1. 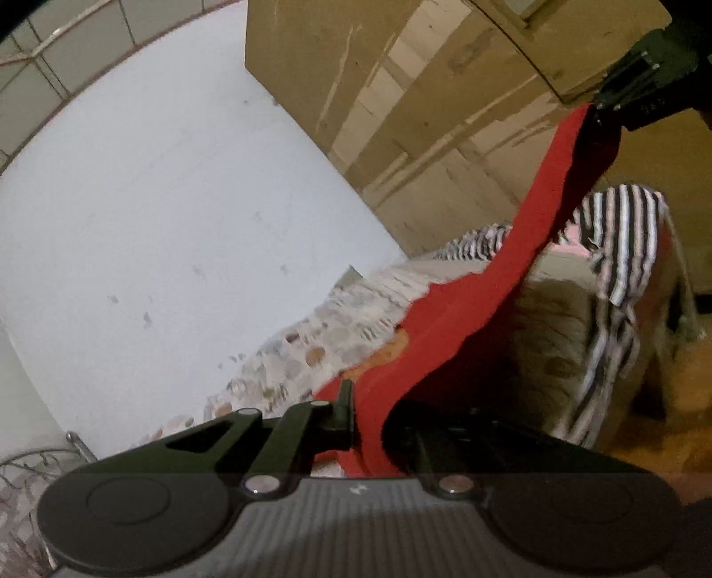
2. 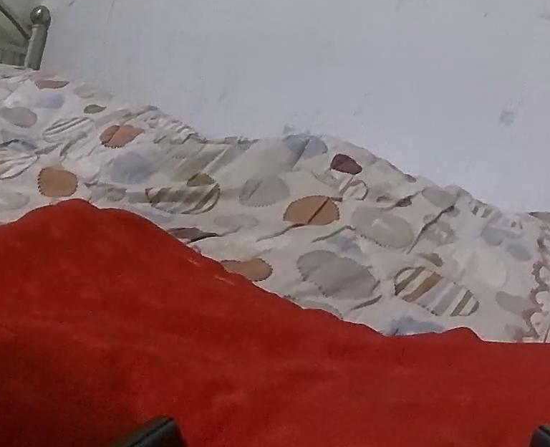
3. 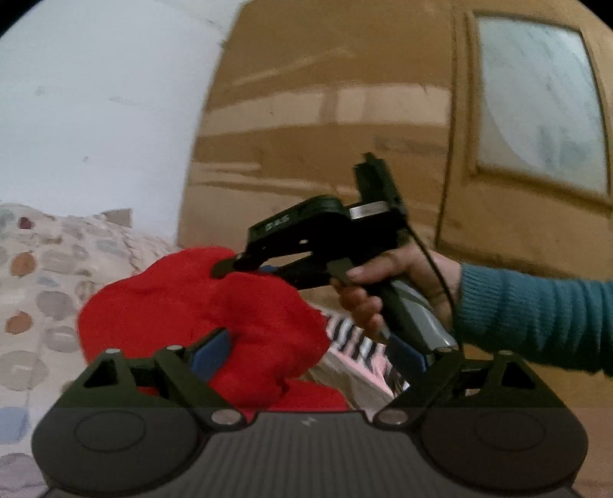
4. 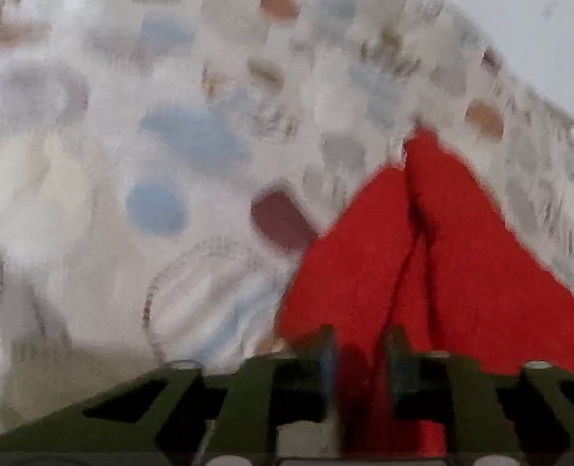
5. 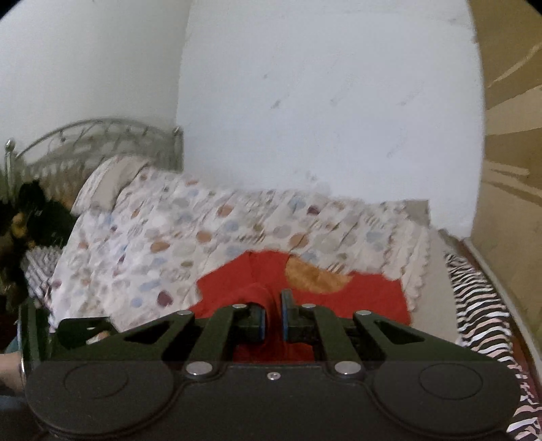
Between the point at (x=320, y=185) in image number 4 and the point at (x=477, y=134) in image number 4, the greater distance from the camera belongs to the point at (x=477, y=134) in image number 4.
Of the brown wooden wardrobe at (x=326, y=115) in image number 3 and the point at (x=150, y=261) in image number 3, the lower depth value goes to the point at (x=150, y=261) in image number 3.
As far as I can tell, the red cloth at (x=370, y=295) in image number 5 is 0.51 m from the camera.
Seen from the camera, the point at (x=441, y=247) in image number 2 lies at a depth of 0.57 m.
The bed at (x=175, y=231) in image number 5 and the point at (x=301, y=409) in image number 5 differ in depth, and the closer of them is the point at (x=301, y=409) in image number 5.
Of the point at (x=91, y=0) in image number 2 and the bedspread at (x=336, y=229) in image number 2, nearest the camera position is the bedspread at (x=336, y=229) in image number 2.
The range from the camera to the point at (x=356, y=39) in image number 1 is 0.94 m.
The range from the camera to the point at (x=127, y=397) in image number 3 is 0.06 m.
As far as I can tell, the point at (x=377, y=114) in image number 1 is 1.21 m from the camera.
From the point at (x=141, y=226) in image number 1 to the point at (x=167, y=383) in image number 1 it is 0.90 m.
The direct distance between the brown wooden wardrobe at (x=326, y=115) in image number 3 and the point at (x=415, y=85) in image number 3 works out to 0.33 m.
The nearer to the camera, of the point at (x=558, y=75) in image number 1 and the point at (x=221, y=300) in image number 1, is the point at (x=558, y=75) in image number 1.
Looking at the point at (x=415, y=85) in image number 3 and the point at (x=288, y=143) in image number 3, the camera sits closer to the point at (x=415, y=85) in image number 3.
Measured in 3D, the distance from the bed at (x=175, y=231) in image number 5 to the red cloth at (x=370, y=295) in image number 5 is 0.63 m.
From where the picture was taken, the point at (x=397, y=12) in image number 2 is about 1.46 m away.
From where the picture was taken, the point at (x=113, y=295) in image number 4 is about 0.18 m away.
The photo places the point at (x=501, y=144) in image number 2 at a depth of 1.38 m.
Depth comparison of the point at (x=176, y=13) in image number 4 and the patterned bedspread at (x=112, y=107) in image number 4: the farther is the point at (x=176, y=13) in image number 4.
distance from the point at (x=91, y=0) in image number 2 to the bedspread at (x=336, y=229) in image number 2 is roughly 1.73 m
